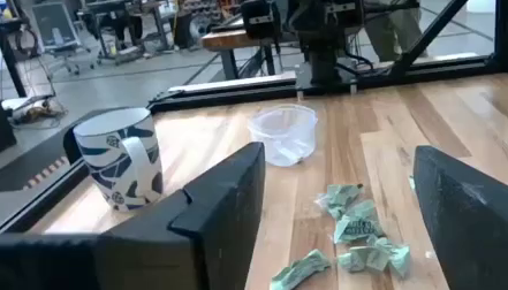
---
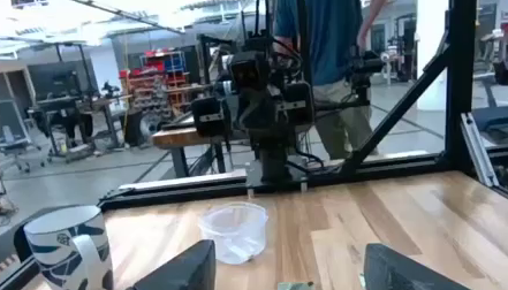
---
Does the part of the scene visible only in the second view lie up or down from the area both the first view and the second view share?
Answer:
up
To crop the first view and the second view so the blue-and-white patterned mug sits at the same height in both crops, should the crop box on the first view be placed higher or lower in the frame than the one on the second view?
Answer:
higher
